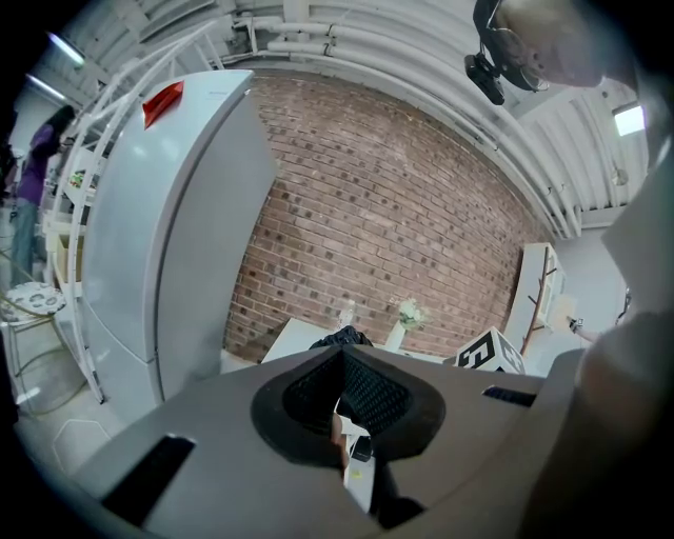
(1) I need to know if point (410, 221) is closer than 180 centimeters to the camera. (Y/N)
Solution: Y
(2) How far does point (273, 294) lie from the point of view of this shot?
Solution: about 82.5 centimeters
(3) 20 centimeters: is point (204, 326) farther than that from the camera? (Y/N)
Solution: Y
(4) Point (201, 299) or point (384, 168), farther from camera?
Solution: point (384, 168)
(5) At what distance from the camera does point (479, 301) appear?
Solution: about 97.9 centimeters
(6) What is the distance between the camera and point (242, 378)?
Solution: about 6.2 centimeters
(7) What is the distance between point (479, 301) and point (273, 294), measured point to point?
Solution: about 145.2 centimeters
(8) Measure how far point (242, 378) and point (384, 168) are from each other.
Solution: about 108.7 centimeters
